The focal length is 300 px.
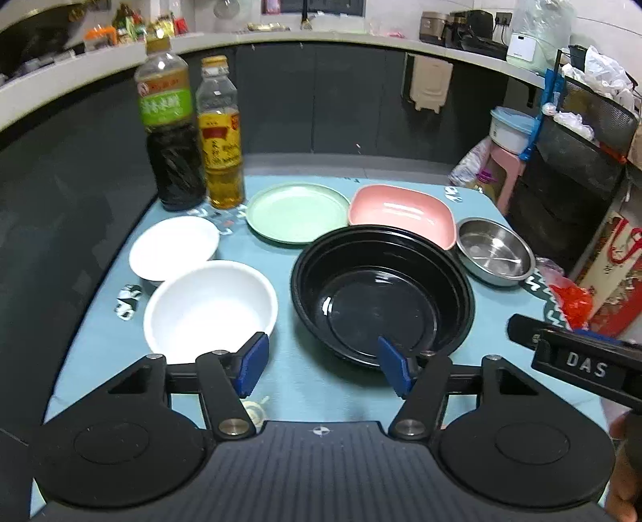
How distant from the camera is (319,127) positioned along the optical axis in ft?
4.829

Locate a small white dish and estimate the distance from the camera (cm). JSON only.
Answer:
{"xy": [175, 247], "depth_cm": 33.6}

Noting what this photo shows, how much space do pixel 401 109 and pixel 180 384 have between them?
1634 millimetres

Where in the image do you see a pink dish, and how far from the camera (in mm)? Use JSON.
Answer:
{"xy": [401, 213], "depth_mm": 430}

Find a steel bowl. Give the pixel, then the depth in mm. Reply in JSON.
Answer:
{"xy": [496, 251], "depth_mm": 384}

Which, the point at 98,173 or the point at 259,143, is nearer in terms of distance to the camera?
the point at 98,173

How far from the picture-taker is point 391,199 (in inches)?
17.13

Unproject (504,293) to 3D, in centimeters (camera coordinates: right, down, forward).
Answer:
(23.4, 3.0, 33.0)

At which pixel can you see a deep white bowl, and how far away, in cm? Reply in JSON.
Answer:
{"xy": [209, 309], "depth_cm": 28.2}

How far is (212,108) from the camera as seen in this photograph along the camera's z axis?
324 millimetres

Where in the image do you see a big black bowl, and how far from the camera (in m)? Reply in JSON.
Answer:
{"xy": [381, 293], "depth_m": 0.317}

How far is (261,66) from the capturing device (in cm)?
121.5

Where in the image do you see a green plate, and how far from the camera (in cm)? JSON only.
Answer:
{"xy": [297, 211], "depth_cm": 42.4}

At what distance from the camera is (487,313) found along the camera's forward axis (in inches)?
12.06

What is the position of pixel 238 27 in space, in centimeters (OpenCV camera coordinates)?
(-51.9, -152.7, 139.3)

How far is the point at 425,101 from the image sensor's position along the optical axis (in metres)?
1.233

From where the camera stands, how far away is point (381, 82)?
1.280m

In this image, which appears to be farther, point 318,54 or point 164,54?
point 318,54

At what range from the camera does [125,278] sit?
0.322 meters

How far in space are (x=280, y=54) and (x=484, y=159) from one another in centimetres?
107.7

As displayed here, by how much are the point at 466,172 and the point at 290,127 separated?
930 millimetres

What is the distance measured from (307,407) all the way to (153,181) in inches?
25.61

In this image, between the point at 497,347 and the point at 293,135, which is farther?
the point at 293,135
